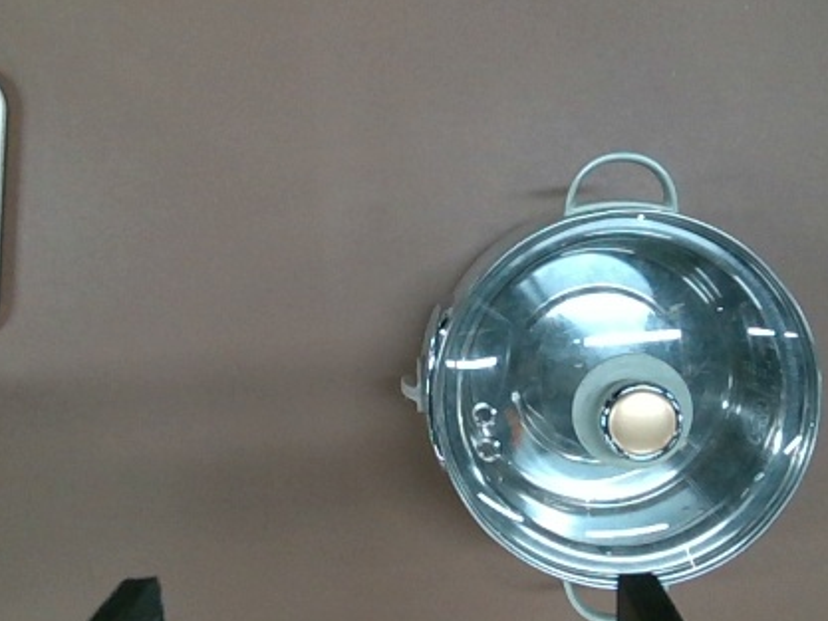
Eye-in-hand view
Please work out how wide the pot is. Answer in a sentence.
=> The pot has a width of 0.254 metres.
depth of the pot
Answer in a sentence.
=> Measured from the camera, the pot is 0.432 metres away.
